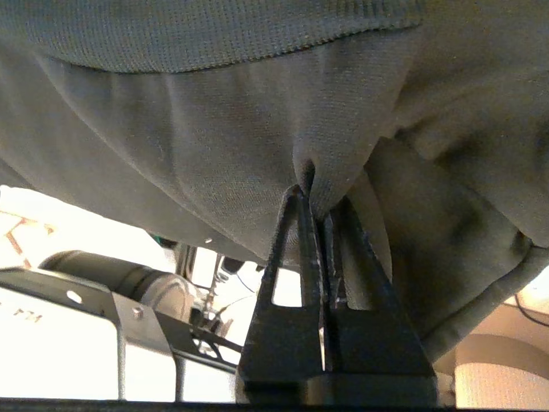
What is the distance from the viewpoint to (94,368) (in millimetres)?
362

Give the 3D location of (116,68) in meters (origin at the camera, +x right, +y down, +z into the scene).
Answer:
(-0.062, -0.054, 0.145)

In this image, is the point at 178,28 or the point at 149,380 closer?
the point at 178,28

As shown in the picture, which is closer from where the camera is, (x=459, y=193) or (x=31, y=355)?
(x=459, y=193)

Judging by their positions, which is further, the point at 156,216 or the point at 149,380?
the point at 149,380

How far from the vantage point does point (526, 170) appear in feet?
0.44

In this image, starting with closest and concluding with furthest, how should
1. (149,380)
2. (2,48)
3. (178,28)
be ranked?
(178,28)
(2,48)
(149,380)

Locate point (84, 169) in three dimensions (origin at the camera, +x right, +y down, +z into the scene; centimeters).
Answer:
(-11.1, -2.1, 21.8)

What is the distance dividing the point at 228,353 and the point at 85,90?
0.28 m

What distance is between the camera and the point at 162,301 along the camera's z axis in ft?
1.61

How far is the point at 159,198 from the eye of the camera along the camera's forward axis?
0.21m

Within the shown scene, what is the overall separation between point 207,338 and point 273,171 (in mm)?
283

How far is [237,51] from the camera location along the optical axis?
0.12 m

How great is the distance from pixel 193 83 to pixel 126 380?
32.5cm

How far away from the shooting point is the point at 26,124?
8.32 inches

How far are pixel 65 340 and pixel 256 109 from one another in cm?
36.2

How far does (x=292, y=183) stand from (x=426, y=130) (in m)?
0.06

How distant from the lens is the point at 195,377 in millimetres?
342

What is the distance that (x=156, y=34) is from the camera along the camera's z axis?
0.428 feet

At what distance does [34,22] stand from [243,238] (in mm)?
124

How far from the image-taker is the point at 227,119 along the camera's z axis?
0.14 meters

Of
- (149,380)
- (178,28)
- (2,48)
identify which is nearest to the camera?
(178,28)

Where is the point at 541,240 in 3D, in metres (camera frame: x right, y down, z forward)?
(0.106, 0.014, 0.143)
